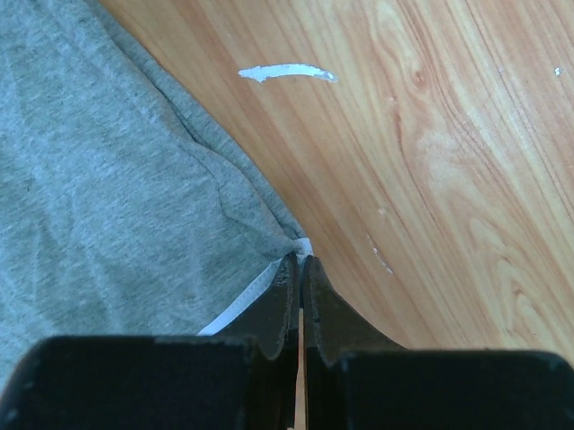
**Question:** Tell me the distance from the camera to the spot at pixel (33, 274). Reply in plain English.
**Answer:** The distance between the lens and the spot at pixel (33, 274) is 0.172 m.

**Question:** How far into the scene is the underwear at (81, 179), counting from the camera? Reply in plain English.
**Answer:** The distance from the camera to the underwear at (81, 179) comes out to 0.155 m.

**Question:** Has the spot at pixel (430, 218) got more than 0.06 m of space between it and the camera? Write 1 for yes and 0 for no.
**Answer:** 1

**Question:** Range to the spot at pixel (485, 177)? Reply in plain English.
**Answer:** The distance between the lens and the spot at pixel (485, 177) is 0.131 m.

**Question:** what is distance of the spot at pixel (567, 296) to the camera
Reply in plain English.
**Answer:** The spot at pixel (567, 296) is at a depth of 0.138 m.

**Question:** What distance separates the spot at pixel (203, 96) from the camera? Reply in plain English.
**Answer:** The estimated depth of the spot at pixel (203, 96) from the camera is 0.143 m.

